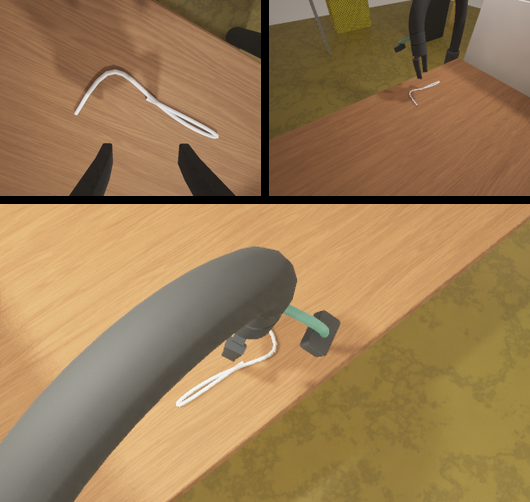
Tell me which of the point at (251, 86) and the point at (166, 144) is more distant from the lens.
Answer: point at (166, 144)
What distance is the point at (155, 98) from the camera at? (Unit: inches) Number only.
Answer: 9.1
From this vantage point, how far off is the point at (93, 41)? (Unit: inches) Number only.
Answer: 7.9
Now find how far the point at (122, 87) is from the point at (1, 14). (Unit: inches) Number only.
Answer: 6.9
is the point at (228, 90) closer than 4 inches to the camera
Reply YES or NO.
Answer: NO
Tell me the distance from the viewpoint to the point at (1, 14). (Unit: inches) Number only.
Answer: 7.7
